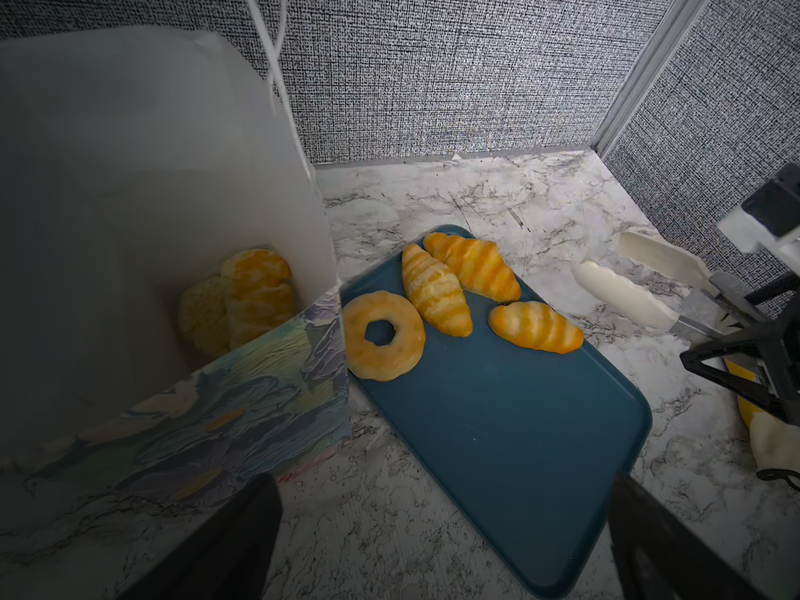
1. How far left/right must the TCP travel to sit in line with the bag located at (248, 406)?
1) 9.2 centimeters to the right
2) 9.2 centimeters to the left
2) 9.2 centimeters to the left
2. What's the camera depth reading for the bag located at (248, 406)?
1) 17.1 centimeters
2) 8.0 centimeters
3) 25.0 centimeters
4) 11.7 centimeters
1) 17.1 centimeters
